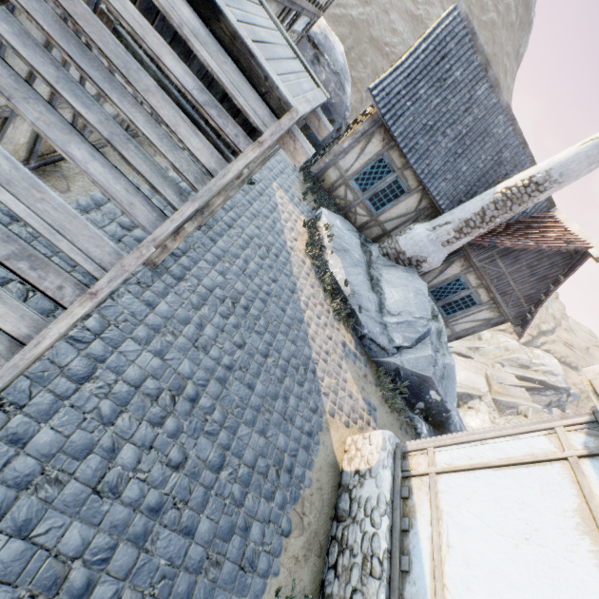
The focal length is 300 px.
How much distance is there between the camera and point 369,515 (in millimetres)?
4666

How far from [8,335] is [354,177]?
34.1 ft

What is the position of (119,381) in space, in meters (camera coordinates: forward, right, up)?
(3.57, -2.12, -0.97)

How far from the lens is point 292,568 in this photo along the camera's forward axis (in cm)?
415

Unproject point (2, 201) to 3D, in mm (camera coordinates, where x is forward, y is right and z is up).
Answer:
(1911, -1863, 616)

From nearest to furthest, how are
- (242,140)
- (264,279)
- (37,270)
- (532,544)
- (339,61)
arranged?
1. (37,270)
2. (242,140)
3. (532,544)
4. (264,279)
5. (339,61)

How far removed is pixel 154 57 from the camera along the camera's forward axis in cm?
230

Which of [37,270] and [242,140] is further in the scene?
[242,140]

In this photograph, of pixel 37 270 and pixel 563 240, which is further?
pixel 563 240

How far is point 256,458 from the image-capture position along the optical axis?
447cm

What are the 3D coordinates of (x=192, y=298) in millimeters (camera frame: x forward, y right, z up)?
(4875, -1715, 21)

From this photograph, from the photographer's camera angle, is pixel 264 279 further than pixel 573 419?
Yes

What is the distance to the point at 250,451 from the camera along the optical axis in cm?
445

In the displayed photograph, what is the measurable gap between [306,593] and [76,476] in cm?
345

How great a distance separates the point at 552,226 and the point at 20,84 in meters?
13.7

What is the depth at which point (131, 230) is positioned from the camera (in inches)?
180

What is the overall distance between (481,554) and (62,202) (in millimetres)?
5549

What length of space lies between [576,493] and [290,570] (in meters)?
3.67

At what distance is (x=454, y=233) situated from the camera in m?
9.69

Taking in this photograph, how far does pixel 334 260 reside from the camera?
351 inches

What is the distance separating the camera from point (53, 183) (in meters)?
4.02

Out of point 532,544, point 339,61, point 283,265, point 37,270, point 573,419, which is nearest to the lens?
point 37,270

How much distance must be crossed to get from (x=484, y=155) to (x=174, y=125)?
36.8 ft
